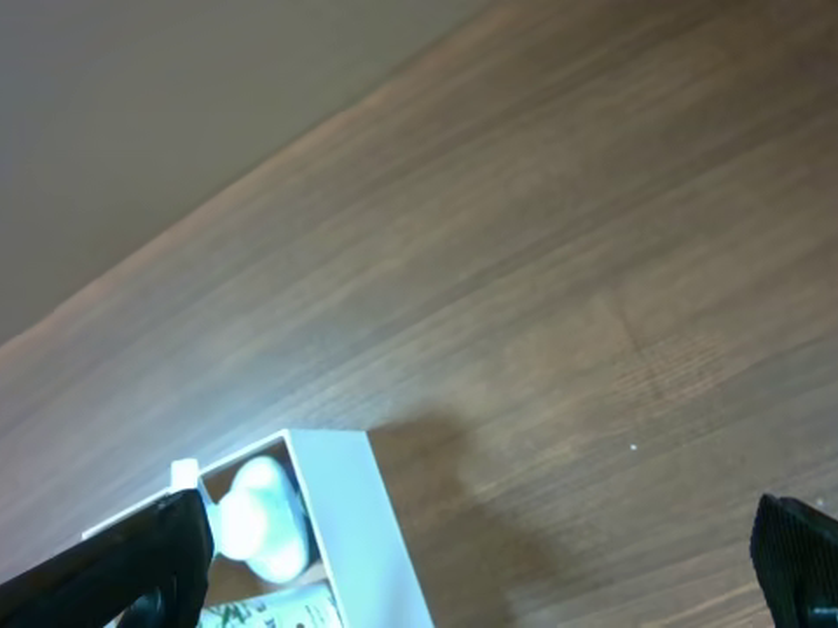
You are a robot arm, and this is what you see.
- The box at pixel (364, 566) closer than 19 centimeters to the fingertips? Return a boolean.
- false
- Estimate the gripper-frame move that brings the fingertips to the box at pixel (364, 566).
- left 8.8 centimeters, down 23.3 centimeters, forward 19.4 centimeters
